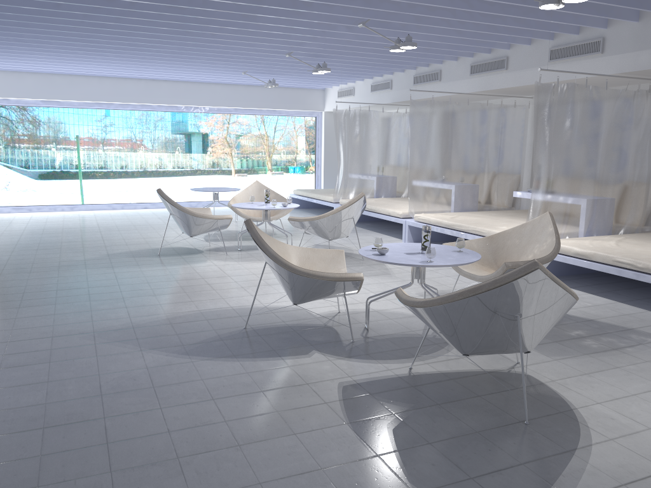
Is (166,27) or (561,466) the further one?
(166,27)

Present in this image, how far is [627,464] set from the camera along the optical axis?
225 centimetres

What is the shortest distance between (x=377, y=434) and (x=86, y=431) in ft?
4.17

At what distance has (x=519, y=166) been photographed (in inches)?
319

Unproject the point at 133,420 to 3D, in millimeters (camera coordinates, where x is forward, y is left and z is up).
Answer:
(2558, 870, -800)

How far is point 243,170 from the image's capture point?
1339 centimetres

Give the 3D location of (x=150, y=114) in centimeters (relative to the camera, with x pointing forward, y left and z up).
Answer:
(1235, 384, 283)

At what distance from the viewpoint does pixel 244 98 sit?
447 inches

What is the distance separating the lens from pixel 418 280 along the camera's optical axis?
154 inches

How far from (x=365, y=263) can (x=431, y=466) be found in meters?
3.95

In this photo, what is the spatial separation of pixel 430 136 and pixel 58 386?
224 inches

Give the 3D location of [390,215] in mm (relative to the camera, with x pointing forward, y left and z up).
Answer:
(7945, -918, 399)

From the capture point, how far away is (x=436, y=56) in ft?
25.4

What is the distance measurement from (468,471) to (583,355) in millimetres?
1640

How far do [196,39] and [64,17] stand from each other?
159 centimetres

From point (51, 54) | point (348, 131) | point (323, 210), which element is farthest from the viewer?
point (323, 210)

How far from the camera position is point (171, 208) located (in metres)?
6.27

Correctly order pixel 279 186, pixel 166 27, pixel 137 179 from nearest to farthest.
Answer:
pixel 166 27, pixel 137 179, pixel 279 186

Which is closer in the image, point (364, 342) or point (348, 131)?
point (364, 342)

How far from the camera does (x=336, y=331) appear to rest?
3.84m

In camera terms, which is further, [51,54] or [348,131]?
[348,131]

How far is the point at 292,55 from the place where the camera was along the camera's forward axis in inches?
301

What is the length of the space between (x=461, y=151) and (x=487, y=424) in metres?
5.57
